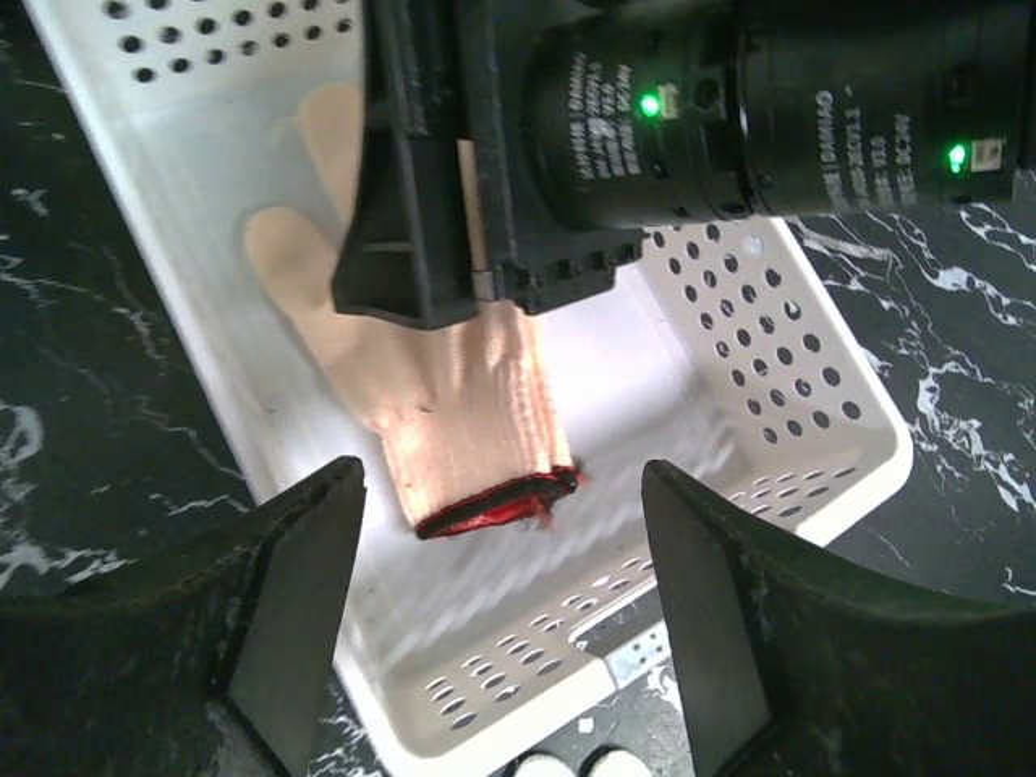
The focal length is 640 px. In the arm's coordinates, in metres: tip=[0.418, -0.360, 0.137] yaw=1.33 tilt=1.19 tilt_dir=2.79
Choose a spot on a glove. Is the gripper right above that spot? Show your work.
Glove: pixel (455, 400)
Going straight down, the gripper lands at: (441, 516)
Error right in the picture ~ 0.001 m
Error up in the picture ~ 0.040 m
Picture right, in the arm's axes = (cos(yaw), sin(yaw)) = (cos(1.33), sin(1.33)) = (0.238, 0.971)
Picture up, in the arm's axes = (-sin(yaw), cos(yaw)) = (-0.971, 0.238)
Move = error right * picture right + error up * picture up = 0.001 * (0.238, 0.971) + 0.040 * (-0.971, 0.238) = (-0.039, 0.010) m
New position = tip + move = (0.418, -0.360) + (-0.039, 0.010) = (0.379, -0.350) m
Distance to move = sqrt((-0.039)**2 + 0.010**2) = 0.040 m
Lined up (within 0.02 m)? 0.040 >= 0.02, so no
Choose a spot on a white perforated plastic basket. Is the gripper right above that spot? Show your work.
White perforated plastic basket: pixel (717, 365)
Going straight down, the gripper lands at: (441, 516)
Error right in the picture ~ 0.130 m
Error up in the picture ~ 0.076 m
Picture right, in the arm's axes = (cos(yaw), sin(yaw)) = (cos(1.33), sin(1.33)) = (0.238, 0.971)
Picture up, in the arm's axes = (-sin(yaw), cos(yaw)) = (-0.971, 0.238)
Move = error right * picture right + error up * picture up = 0.130 * (0.238, 0.971) + 0.076 * (-0.971, 0.238) = (-0.043, 0.144) m
New position = tip + move = (0.418, -0.360) + (-0.043, 0.144) = (0.375, -0.216) m
Distance to move = sqrt((-0.043)**2 + 0.144**2) = 0.150 m
Lined up (within 0.02 m)? 0.150 >= 0.02, so no
